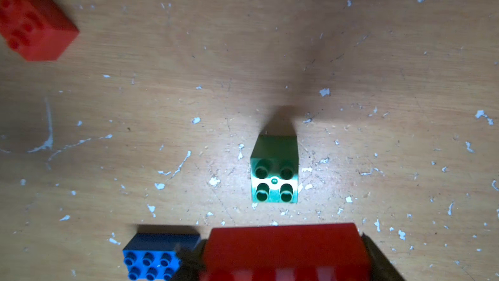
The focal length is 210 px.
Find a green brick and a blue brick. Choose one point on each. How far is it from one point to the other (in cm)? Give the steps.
Green brick: at (275, 159), depth ~ 13.1 cm
Blue brick: at (152, 261), depth ~ 18.9 cm
Offset across the image ~ 14.3 cm
Depth offset = 18.9 - 13.1 = 5.8 cm
Distance = sqrt(offset across the image**2 + depth offset**2) = sqrt(14.3**2 + 5.8**2) = 15.4 cm
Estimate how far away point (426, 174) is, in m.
0.18
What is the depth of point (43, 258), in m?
0.23
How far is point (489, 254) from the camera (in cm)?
19.7
